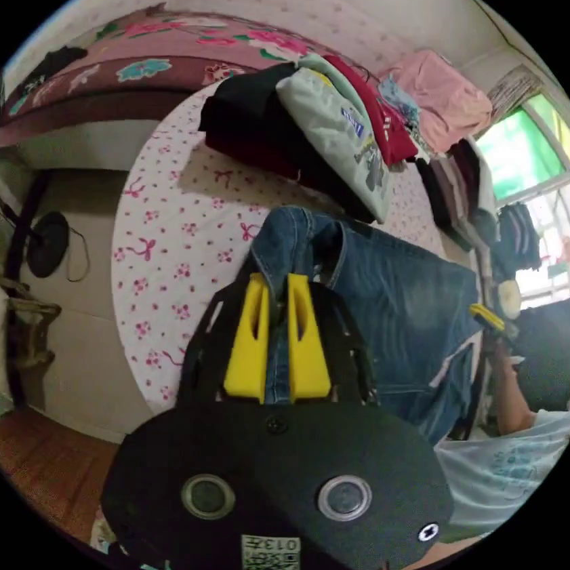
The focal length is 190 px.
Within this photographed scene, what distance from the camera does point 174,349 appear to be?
16.9cm

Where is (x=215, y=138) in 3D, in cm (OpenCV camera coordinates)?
(-8.0, -16.7, 17.1)

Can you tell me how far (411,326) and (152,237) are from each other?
1.405ft

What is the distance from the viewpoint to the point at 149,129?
0.42 meters

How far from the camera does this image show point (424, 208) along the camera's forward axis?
1.476ft

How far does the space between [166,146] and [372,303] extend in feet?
1.25

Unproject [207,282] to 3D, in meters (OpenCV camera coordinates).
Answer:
(-0.082, -0.003, 0.193)

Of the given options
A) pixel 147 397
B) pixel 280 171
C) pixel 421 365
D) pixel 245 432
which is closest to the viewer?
pixel 245 432

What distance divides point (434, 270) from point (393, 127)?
363 millimetres

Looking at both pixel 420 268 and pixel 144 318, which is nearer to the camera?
pixel 144 318

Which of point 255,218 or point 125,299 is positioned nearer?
point 125,299

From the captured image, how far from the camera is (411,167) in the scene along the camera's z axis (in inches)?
18.90

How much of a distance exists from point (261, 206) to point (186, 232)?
100 millimetres

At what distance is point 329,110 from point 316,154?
0.06 metres

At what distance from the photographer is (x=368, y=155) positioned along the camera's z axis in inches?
7.99

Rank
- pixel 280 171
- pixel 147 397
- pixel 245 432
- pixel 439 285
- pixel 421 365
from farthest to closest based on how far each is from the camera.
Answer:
pixel 439 285
pixel 421 365
pixel 280 171
pixel 147 397
pixel 245 432

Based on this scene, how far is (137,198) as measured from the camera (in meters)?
0.17

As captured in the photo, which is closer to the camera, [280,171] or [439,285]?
[280,171]

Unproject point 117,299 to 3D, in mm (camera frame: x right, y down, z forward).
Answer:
(-172, 17, 151)

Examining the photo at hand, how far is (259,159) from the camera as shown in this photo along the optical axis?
208mm

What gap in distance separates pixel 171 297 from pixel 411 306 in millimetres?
391

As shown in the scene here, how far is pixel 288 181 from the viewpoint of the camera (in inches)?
10.07

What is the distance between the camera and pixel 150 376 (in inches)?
6.04
